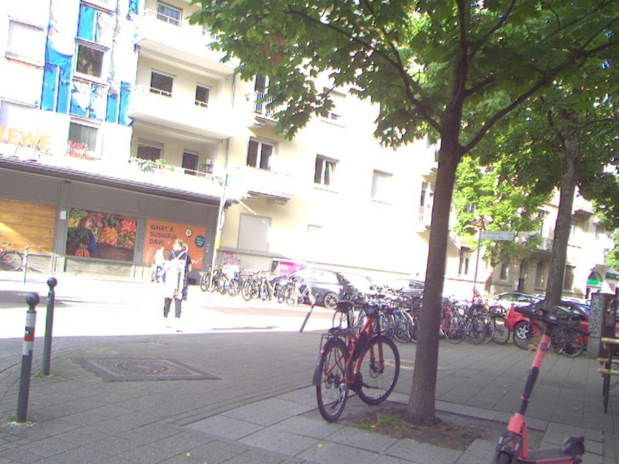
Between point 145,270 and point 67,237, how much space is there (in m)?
3.38

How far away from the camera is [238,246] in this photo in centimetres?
2746

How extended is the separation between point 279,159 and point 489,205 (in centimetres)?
1256

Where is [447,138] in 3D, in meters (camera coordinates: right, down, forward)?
(1.15, -0.75, 5.15)

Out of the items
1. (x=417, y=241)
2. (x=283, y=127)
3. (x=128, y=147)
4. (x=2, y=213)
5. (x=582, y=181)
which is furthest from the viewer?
(x=417, y=241)

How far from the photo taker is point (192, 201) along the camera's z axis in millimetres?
24084

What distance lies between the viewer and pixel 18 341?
785cm

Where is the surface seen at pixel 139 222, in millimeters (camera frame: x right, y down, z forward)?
(-6889, -379, 24402)

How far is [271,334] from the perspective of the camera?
12124 mm

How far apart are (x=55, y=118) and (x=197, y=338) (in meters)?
15.5

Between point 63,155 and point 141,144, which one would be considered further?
point 141,144

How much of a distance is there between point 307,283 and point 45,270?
9771 millimetres

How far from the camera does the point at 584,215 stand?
152ft

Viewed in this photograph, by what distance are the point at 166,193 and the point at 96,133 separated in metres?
3.55

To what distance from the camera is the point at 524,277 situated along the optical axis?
42526 millimetres

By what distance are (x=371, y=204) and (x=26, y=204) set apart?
1737 cm

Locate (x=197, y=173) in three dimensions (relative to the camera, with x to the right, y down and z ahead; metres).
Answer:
(-5.15, -2.52, 27.70)

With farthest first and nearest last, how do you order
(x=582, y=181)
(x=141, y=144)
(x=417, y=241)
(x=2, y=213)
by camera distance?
(x=417, y=241) > (x=141, y=144) > (x=2, y=213) > (x=582, y=181)

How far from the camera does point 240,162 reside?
27.5 m

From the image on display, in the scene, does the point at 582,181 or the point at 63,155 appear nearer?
the point at 582,181

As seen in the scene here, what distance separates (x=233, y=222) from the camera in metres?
27.3

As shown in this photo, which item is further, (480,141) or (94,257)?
(94,257)

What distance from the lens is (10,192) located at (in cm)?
2138
